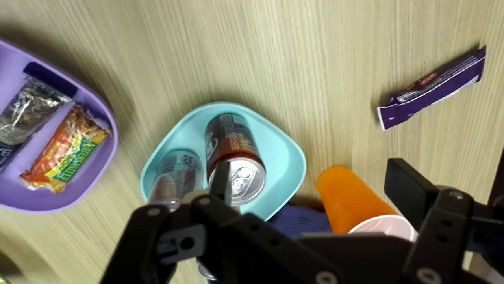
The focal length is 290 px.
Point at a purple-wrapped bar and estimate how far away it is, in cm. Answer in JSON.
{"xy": [461, 72], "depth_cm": 34.8}
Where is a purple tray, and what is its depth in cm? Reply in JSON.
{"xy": [20, 199], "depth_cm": 33.9}
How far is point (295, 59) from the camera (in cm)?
33.1
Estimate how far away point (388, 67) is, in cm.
35.4
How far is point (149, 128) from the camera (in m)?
0.343
